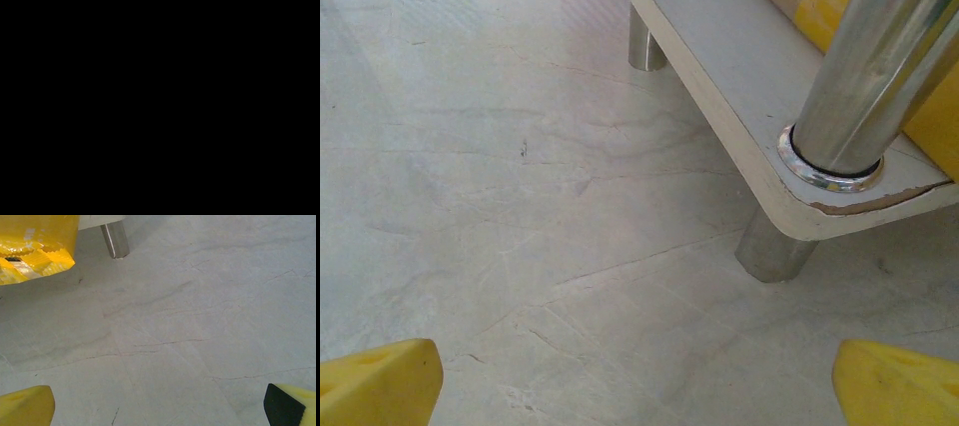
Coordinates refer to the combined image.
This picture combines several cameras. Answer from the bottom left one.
### To get my fingers lined up with the yellow box at (x=30, y=226), which way and how far do I move sideways? Give it in centimeters. A rough figure will do.
9 centimetres to the left, more or less.

### Tell me the along-axis distance from the gripper's tips to the yellow box at (x=30, y=226). Give it in centimeters. A rough figure will do.
Estimated 9 centimetres.

### In the wrist-mounted camera's picture, how far above or below the tool's aim does the yellow box at (x=30, y=226) appear? Give it in centimeters. A rough figure will do.
Roughly 6 centimetres up.

